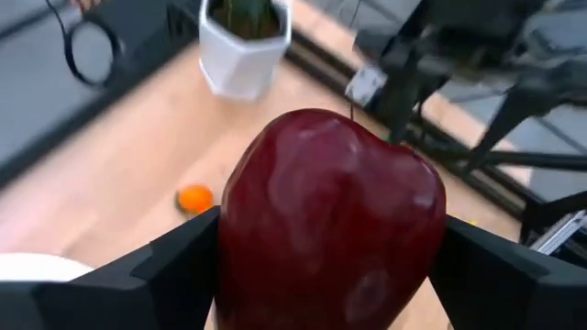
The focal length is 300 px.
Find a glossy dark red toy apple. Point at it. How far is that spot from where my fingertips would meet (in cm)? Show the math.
Where the fingertips would meet: at (323, 219), depth ≈ 11.0 cm
Glossy dark red toy apple: at (331, 229), depth ≈ 7.1 cm
Ahead = object depth - fingertip depth = 7.1 - 11.0 = -3.9 cm
Right of the fingertips ≈ -0.2 cm
Down from the fingertips ≈ -0.4 cm
Total distance = √(ahead² + right² + down²) = √((-3.9)² + (-0.2)² + (-0.4)²) = 3.9 cm
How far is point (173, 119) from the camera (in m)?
0.48
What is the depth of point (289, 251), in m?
0.07
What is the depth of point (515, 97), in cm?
20.0
